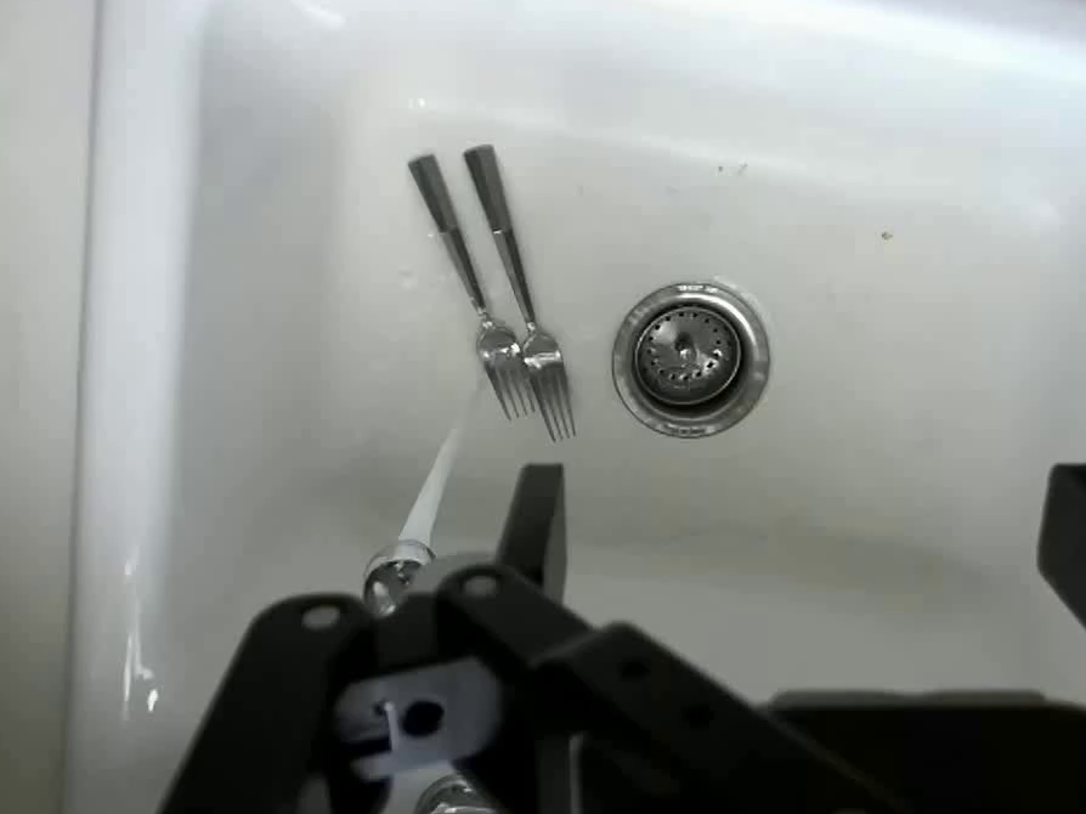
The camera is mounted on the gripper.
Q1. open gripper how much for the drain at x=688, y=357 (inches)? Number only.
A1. 4.5

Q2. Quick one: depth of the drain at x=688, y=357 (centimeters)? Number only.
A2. 65.2

